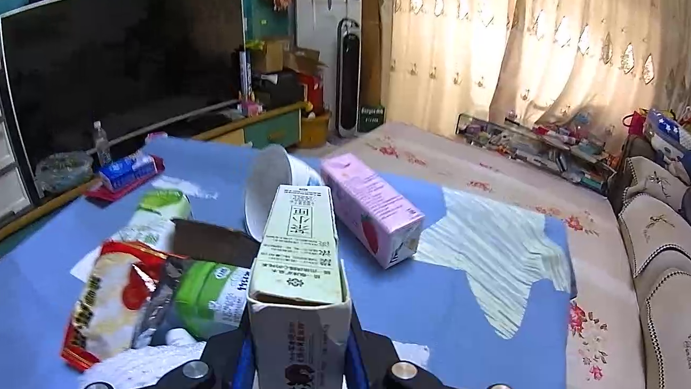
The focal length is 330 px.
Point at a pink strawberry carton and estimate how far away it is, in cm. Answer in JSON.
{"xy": [373, 218], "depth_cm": 27.7}
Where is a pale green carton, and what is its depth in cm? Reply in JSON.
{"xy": [299, 300], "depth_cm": 8.7}
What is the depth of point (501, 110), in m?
2.19
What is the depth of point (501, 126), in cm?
207.6
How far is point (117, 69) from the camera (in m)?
1.39
